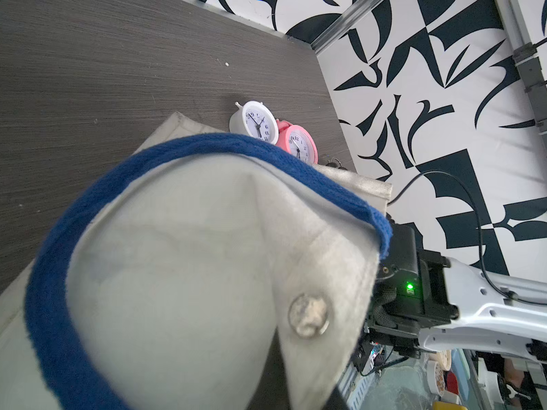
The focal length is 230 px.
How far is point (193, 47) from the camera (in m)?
0.42
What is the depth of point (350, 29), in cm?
73.0
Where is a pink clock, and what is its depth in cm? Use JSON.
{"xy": [294, 140], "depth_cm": 50.0}
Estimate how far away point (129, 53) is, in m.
0.33
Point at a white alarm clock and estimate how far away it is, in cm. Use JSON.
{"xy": [253, 123], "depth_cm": 42.7}
